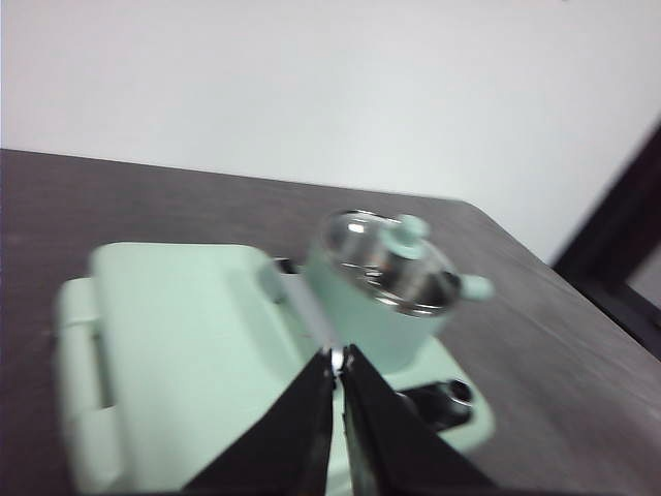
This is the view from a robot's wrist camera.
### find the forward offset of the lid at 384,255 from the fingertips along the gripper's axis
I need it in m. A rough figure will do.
0.32 m

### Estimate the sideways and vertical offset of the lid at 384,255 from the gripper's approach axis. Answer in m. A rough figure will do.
right: 0.04 m; down: 0.10 m

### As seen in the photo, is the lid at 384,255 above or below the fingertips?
above

